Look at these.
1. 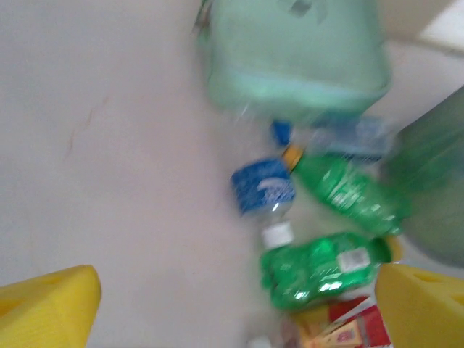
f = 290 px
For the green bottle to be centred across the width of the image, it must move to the left.
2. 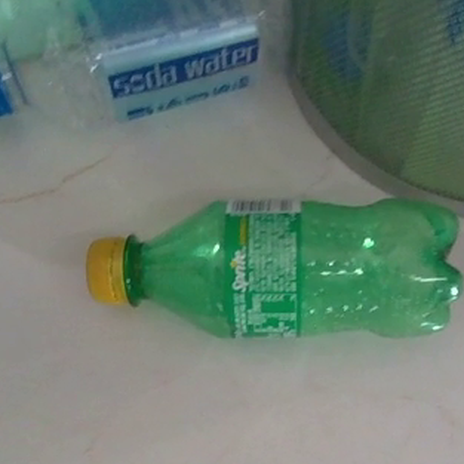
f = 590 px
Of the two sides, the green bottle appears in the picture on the right.
